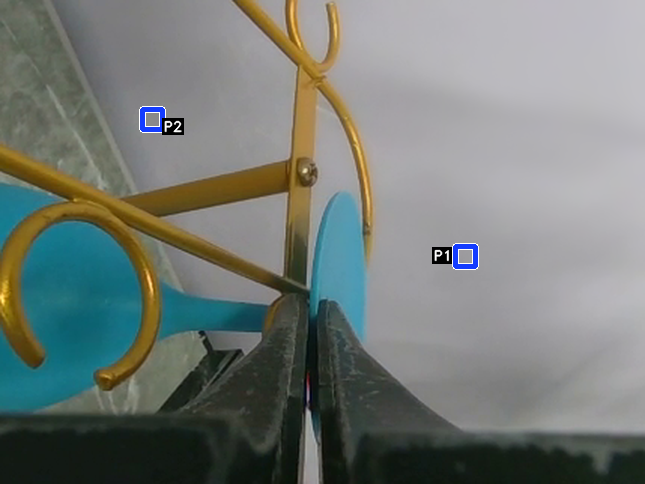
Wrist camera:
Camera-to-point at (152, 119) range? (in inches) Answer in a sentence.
I'd say 23.1 inches.
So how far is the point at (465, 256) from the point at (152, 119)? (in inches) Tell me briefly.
approx 13.1 inches
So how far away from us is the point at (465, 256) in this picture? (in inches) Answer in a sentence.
I'd say 21.0 inches.
